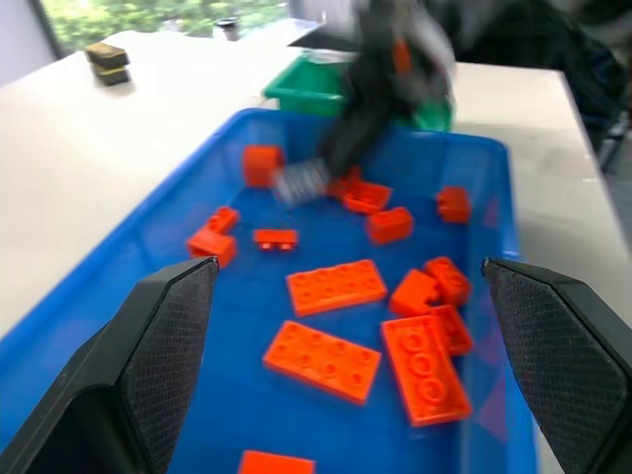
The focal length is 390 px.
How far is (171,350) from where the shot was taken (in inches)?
2.81

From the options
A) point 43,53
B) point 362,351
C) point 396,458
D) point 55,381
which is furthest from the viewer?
point 43,53

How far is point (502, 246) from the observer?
0.216m

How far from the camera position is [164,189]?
25.3cm

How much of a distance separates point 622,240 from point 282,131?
0.295 metres

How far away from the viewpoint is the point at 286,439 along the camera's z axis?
0.191 meters

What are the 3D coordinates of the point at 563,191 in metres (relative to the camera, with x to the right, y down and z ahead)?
(0.230, -0.048, 0.353)

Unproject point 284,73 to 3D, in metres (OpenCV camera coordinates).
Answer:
(-0.030, -0.166, 0.375)

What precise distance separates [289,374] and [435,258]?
0.135m

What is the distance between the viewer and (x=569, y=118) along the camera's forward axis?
471 mm

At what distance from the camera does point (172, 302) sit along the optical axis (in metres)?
0.073

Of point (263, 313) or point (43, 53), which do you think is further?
point (43, 53)

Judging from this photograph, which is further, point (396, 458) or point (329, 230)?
point (329, 230)

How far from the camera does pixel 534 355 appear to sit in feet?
0.256

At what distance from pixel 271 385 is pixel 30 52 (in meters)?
0.902

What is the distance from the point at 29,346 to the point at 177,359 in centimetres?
15.1

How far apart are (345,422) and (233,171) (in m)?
0.220

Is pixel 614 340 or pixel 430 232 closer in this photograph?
pixel 614 340

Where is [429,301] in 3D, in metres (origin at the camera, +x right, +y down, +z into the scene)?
(0.072, 0.037, 0.244)

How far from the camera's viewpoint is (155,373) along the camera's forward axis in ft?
0.213

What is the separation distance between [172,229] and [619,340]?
0.251 meters

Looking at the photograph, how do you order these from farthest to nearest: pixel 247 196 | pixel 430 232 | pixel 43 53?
pixel 43 53
pixel 247 196
pixel 430 232

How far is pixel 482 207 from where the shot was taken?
0.285 metres
